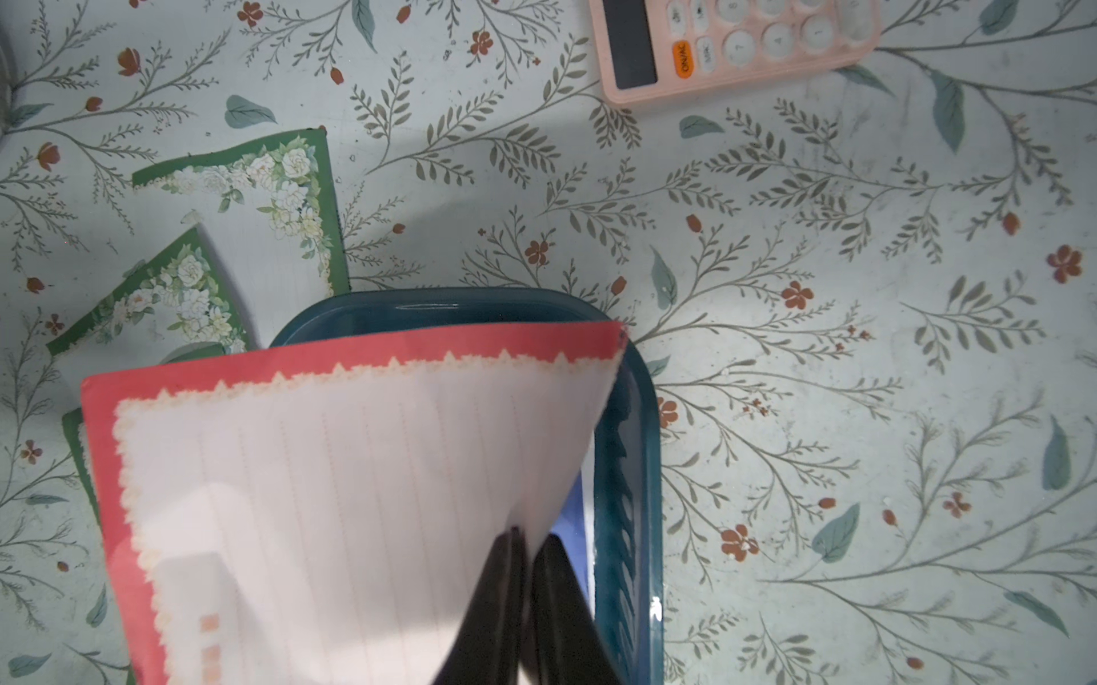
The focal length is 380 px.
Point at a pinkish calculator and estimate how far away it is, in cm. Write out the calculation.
Location: (672, 46)
Opposite edges: (597, 52), (867, 52)
Apparent span = 867 − 597 = 270 px
True span ≈ 13.7 cm
Distance = focal length × true span ÷ apparent span = 380 × 13.7 ÷ 270 = 19.3 cm
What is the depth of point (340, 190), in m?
0.22
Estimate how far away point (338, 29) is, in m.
0.22
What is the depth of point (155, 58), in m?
0.23
